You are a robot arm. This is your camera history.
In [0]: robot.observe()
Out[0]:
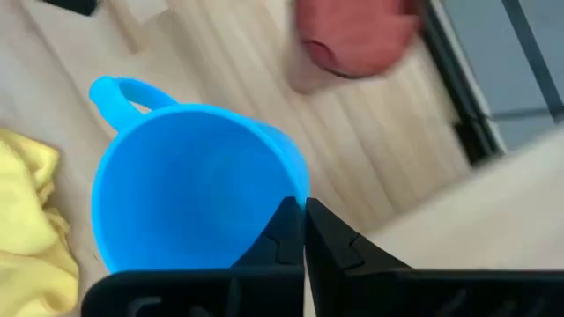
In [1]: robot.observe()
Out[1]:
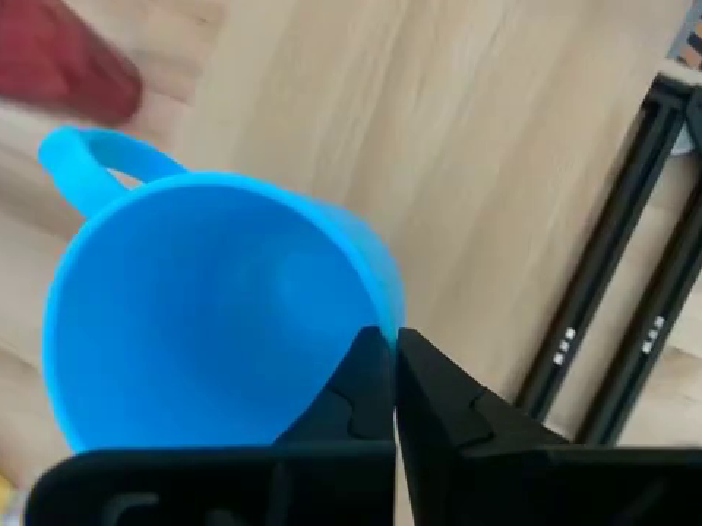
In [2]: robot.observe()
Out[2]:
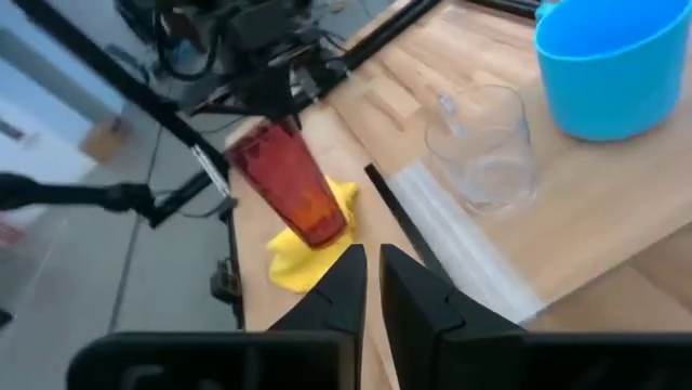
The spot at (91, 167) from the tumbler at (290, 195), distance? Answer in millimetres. 5696 millimeters
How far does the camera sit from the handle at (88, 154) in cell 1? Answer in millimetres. 126 millimeters
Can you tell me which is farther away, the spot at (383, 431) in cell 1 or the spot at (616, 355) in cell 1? the spot at (616, 355) in cell 1
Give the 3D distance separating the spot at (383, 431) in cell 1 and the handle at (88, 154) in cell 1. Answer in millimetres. 111 millimeters
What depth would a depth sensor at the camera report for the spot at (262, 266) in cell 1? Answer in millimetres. 168 millimeters
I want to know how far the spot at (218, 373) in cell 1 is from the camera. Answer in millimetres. 157 millimeters
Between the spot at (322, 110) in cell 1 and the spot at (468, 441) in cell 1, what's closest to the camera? the spot at (468, 441) in cell 1
